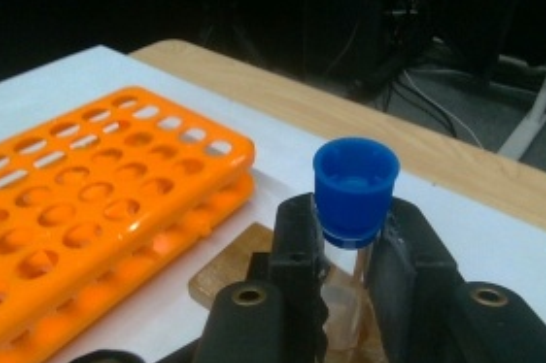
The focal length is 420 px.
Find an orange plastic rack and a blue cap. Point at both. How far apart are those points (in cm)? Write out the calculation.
Orange plastic rack: at (37, 228), depth ≈ 20.1 cm
Blue cap: at (356, 164), depth ≈ 8.5 cm
Gap across the image ≈ 13.8 cm
Depth gap = 20.1 - 8.5 = 11.6 cm
Distance = √(gap across the image² + depth gap²) = √(13.8² + 11.6²) = 18.0 cm
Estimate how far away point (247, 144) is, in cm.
25.4
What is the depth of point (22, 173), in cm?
23.4
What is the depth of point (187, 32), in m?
1.45
